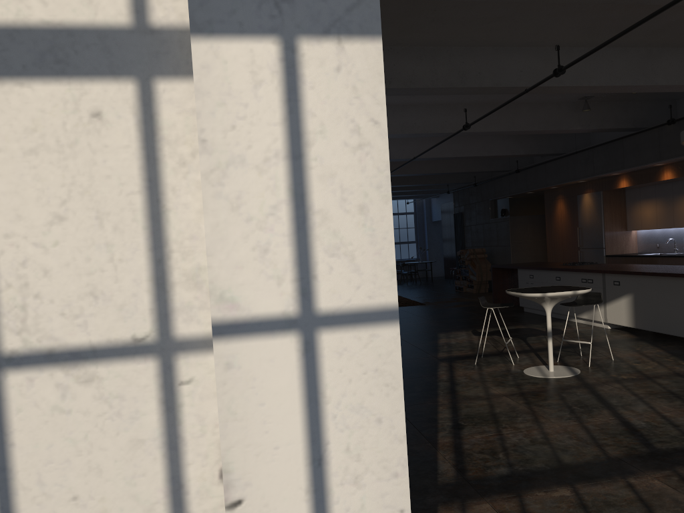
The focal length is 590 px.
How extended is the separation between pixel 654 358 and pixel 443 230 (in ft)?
59.2

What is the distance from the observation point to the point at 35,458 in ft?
4.26

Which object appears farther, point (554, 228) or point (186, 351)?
point (554, 228)

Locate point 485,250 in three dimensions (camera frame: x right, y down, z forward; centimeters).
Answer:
(364, -59, 1811)

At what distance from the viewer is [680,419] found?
15.7 feet

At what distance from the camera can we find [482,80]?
7423 millimetres

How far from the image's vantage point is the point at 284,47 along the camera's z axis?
1.25 meters

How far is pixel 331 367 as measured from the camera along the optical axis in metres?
1.29

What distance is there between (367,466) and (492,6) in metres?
5.93

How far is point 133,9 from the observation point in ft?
4.31

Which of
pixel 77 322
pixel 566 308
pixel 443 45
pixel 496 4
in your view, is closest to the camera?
pixel 77 322

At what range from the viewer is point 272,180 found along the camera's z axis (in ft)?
4.11

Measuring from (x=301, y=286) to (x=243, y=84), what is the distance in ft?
1.44

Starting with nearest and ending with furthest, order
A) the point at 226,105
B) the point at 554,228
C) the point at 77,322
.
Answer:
the point at 226,105 → the point at 77,322 → the point at 554,228

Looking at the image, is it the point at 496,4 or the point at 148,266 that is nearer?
the point at 148,266

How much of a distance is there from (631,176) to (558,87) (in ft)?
16.6

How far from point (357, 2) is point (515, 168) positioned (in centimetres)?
1629

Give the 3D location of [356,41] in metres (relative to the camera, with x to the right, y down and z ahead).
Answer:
(-0.02, -0.49, 1.28)

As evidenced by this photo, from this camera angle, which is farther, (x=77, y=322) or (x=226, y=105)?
(x=77, y=322)

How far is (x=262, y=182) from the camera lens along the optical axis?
1246 millimetres

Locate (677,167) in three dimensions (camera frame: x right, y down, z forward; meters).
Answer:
(5.55, -1.83, 10.59)

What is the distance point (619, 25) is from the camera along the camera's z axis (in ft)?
22.9

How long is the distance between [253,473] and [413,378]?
18.8 feet
